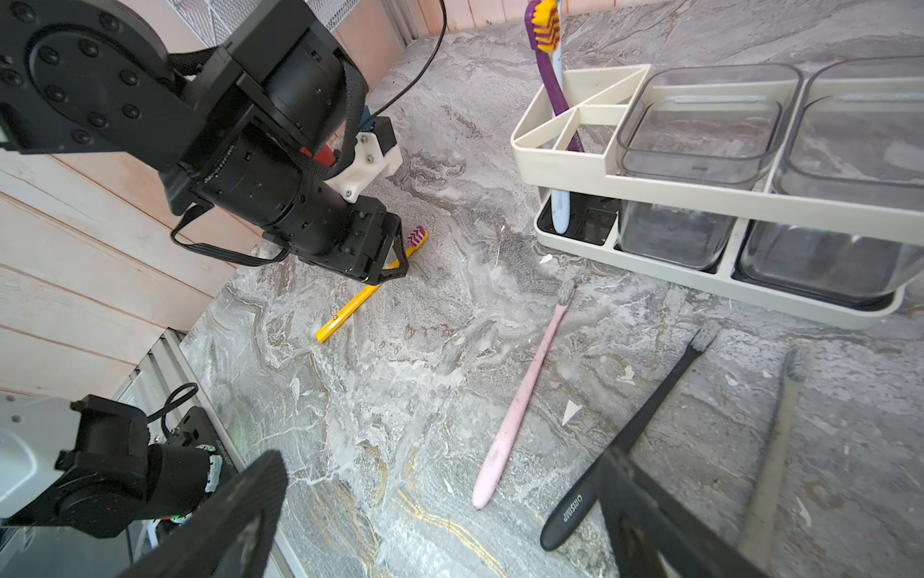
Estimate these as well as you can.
From the current fingertip position, the toothbrush holder seen at (561,162) is reached by moving 8.0 cm right, 5.9 cm up and 17.5 cm forward.
For alignment with the pink toothbrush seen at (526,390), the direction of travel is right.
Counting only the direction the gripper points, the pink toothbrush seen at (526,390) is ahead of the jaw tips by 13.9 cm.
